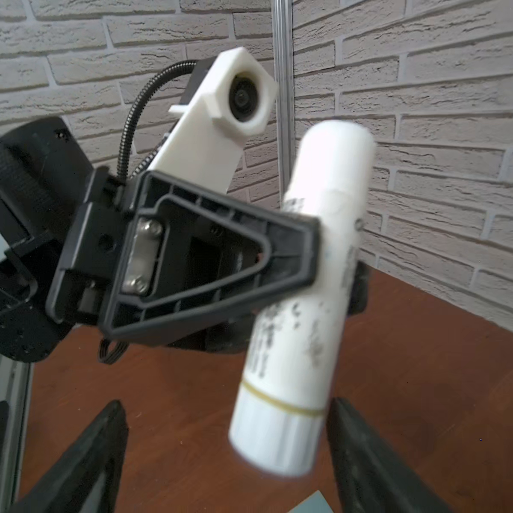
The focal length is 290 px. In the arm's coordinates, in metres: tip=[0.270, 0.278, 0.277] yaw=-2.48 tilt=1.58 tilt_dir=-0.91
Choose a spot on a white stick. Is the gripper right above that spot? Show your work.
White stick: at (303, 311)
Where the gripper would land: below the picture
Offset right in the picture ≈ 0.027 m
Offset up in the picture ≈ -0.002 m
Picture right, in the arm's axes = (cos(yaw), sin(yaw)) = (cos(-2.48), sin(-2.48)) = (-0.789, -0.614)
Picture up, in the arm's axes = (-sin(yaw), cos(yaw)) = (0.614, -0.789)
Move = offset right * picture right + offset up * picture up = 0.027 * (-0.789, -0.614) + (-0.002) * (0.614, -0.789) = (-0.023, -0.015) m
Goal = tip + move = (0.270, 0.278) + (-0.023, -0.015) = (0.247, 0.263) m
Length of the move = sqrt((-0.023)^2 + (-0.015)^2) = 0.027 m
Lined up (within 0.02 m)? 0.027 >= 0.02, so no
